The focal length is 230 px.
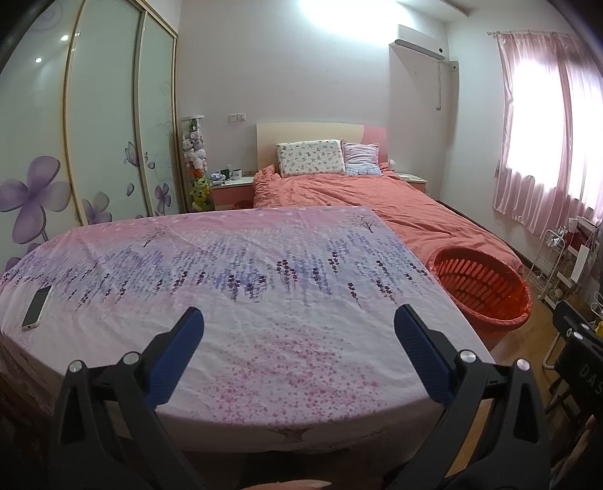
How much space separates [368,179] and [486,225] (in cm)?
167.4

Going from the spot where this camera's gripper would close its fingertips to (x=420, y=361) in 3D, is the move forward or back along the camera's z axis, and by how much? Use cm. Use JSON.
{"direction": "back", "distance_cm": 4.9}

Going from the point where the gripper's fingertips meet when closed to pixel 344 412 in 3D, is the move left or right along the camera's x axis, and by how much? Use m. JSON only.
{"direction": "right", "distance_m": 0.045}

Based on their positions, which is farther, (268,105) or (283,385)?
(268,105)

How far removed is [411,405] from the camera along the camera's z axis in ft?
0.602

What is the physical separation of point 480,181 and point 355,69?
200.6 cm

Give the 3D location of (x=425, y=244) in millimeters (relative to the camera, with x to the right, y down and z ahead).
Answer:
(610, -4, 1008)

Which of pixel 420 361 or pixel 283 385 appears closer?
pixel 420 361

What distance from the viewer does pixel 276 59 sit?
1.852m

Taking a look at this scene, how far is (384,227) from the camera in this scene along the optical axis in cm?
56.5

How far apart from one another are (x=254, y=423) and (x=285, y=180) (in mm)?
1990

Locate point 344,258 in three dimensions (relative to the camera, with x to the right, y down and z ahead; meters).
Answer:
(0.085, 0.024, 0.439)

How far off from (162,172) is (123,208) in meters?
0.718

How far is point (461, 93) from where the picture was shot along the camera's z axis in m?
2.013

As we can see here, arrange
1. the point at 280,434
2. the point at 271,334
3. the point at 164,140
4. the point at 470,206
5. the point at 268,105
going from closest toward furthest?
1. the point at 280,434
2. the point at 271,334
3. the point at 164,140
4. the point at 268,105
5. the point at 470,206

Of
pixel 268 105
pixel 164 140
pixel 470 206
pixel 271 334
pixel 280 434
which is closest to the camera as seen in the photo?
pixel 280 434

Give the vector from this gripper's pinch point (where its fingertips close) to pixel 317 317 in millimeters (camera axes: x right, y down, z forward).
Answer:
(24, 64, 177)

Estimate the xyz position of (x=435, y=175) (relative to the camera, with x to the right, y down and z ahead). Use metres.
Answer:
(1.906, -0.986, 2.765)

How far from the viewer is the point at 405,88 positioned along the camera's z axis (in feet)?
7.052

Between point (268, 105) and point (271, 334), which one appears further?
point (268, 105)

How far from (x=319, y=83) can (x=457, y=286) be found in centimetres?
242.0

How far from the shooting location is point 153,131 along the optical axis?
1516 millimetres

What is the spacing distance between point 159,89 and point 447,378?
8.048ft

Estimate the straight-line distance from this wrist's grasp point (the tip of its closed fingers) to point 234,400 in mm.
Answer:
156

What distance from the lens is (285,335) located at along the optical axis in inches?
11.02

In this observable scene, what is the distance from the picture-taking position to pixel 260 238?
20.01 inches

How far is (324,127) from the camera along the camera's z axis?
2.238 metres
